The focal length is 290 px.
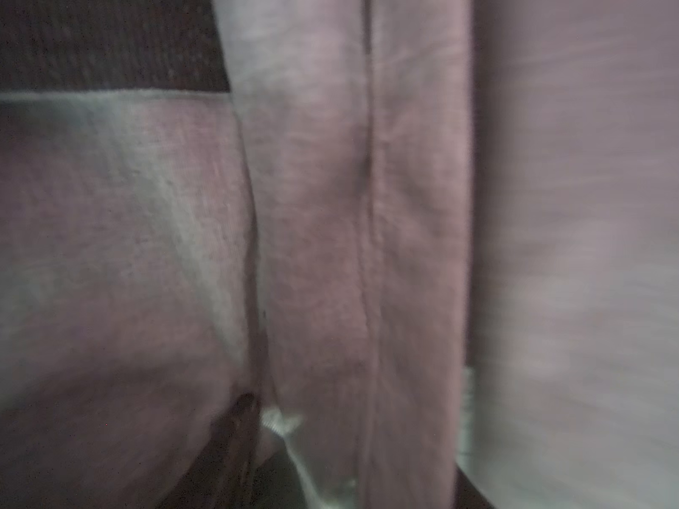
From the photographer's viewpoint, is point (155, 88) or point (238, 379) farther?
point (238, 379)

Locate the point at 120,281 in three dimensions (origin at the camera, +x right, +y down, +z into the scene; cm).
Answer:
(-6.0, 0.7, 7.4)

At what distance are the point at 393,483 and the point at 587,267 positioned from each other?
0.236 feet

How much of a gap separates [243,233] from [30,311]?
0.180 feet

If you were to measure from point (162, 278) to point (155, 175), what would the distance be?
0.088 feet

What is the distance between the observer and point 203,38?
0.226 feet

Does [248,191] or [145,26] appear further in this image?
[248,191]

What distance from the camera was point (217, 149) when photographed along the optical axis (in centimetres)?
7.7

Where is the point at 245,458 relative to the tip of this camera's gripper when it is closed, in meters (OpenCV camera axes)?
(-0.021, 0.004, -0.015)

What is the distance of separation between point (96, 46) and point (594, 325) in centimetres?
12.9

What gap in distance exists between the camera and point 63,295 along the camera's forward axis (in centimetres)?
6.9

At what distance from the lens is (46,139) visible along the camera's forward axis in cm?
6.1

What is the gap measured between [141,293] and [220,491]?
0.166 feet

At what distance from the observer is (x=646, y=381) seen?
2.89 inches

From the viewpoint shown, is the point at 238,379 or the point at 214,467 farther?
the point at 238,379

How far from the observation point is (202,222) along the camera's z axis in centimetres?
7.7

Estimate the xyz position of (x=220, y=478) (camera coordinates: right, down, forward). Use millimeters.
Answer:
(-27, 47, 63)

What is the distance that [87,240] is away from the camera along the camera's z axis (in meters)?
0.070

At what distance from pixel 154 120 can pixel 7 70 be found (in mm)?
26

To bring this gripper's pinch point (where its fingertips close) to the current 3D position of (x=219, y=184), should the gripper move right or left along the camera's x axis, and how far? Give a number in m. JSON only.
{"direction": "left", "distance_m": 0.028}

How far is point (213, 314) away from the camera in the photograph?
84 mm

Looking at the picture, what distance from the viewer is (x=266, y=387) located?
0.092 meters

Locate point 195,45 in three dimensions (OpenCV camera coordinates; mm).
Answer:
(-36, -49, 68)

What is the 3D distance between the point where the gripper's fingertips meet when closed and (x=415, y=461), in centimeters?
3.3
